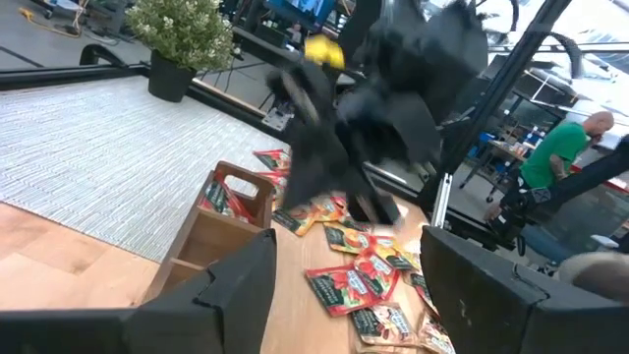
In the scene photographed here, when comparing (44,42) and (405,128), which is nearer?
(405,128)

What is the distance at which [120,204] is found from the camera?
32.7cm

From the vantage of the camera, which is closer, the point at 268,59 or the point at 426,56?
the point at 426,56

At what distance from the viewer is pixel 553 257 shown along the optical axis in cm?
238.2

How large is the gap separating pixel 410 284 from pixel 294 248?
0.590 ft

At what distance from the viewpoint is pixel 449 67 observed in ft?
0.83

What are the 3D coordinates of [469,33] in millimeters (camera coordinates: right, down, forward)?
(126, -121, 261)

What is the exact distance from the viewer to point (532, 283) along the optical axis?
0.06 meters

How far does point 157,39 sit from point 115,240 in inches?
15.49

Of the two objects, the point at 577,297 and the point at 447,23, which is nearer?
the point at 577,297

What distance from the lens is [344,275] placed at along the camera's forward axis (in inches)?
15.14

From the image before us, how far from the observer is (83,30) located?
11.660 feet

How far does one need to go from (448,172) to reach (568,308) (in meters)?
0.76

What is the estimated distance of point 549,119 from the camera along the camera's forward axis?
4.17 meters

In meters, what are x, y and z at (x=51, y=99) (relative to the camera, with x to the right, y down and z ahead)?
(-0.371, -0.112, 0.440)

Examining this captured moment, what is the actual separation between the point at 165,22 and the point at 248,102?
0.29 meters

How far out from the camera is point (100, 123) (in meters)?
0.45
